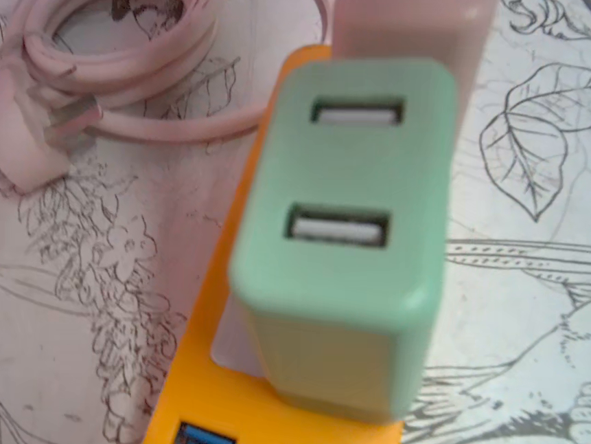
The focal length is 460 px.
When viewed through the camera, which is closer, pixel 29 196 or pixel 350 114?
pixel 350 114

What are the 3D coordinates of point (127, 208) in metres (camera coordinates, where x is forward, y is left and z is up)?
(0.154, 0.059, 0.004)

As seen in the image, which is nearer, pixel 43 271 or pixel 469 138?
pixel 43 271

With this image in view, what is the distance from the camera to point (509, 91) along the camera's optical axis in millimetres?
177

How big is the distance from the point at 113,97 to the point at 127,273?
6.6 cm

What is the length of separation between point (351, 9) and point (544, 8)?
149mm

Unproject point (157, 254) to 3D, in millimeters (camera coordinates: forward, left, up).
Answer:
(144, 45, -10)

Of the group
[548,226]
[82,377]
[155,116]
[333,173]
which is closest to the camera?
[333,173]

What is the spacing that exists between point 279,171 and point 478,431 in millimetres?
88

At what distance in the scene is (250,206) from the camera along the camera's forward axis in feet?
0.211

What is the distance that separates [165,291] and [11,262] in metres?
0.055

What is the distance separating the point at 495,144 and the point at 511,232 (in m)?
0.032

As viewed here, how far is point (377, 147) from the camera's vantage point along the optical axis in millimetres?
67

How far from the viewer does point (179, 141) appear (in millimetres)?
167

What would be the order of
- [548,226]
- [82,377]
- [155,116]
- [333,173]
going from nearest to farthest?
[333,173]
[82,377]
[548,226]
[155,116]

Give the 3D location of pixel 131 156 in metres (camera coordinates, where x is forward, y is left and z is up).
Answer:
(0.165, 0.061, 0.022)

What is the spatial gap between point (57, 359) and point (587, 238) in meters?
0.158

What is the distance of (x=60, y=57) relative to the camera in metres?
0.162

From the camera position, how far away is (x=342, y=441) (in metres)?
0.082

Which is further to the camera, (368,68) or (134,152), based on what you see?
(134,152)

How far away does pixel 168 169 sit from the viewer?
0.162 meters

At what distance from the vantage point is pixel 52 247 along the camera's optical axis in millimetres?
146

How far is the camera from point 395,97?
72mm
